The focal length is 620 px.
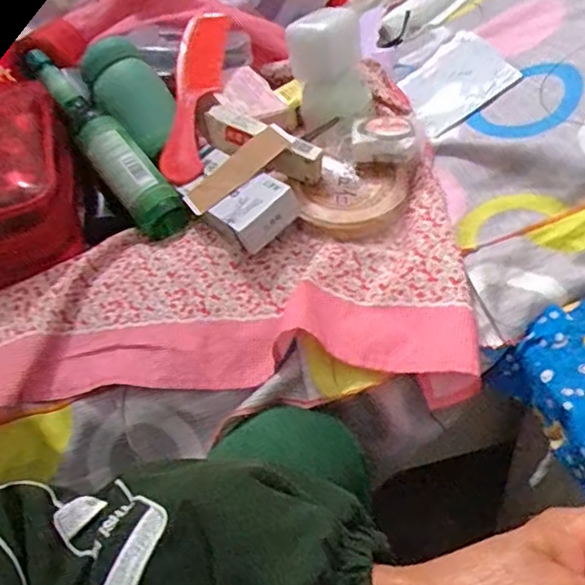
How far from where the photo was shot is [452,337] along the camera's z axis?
1.573ft

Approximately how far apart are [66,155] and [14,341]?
0.210 metres

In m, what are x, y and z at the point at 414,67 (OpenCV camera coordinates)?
(0.150, -0.278, 0.761)

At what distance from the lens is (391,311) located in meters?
0.512

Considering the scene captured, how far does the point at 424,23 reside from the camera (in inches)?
33.20

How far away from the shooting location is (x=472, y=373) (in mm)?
464

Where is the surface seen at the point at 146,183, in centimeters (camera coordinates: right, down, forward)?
(-14.4, -10.7, 60.6)

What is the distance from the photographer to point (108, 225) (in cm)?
61.2

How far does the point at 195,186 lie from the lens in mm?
598

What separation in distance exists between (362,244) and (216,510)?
31.3 cm

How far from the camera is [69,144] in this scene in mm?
634

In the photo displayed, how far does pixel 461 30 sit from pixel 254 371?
52.9 cm

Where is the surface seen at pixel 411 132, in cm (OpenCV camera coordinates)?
(11.4, -15.3, 58.7)

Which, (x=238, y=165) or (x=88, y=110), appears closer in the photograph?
(x=238, y=165)

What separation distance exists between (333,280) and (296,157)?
0.131 metres

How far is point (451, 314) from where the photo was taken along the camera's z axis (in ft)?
1.616

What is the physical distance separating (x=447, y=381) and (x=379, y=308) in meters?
0.083

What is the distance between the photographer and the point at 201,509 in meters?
0.301

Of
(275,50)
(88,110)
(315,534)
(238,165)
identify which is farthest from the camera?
(275,50)

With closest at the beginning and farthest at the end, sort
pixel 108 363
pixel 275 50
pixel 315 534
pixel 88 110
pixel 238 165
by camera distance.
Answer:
pixel 315 534 < pixel 108 363 < pixel 238 165 < pixel 88 110 < pixel 275 50

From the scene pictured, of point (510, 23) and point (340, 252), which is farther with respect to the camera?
point (510, 23)

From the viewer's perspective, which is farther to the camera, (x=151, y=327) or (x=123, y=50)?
(x=123, y=50)

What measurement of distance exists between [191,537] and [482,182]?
436mm
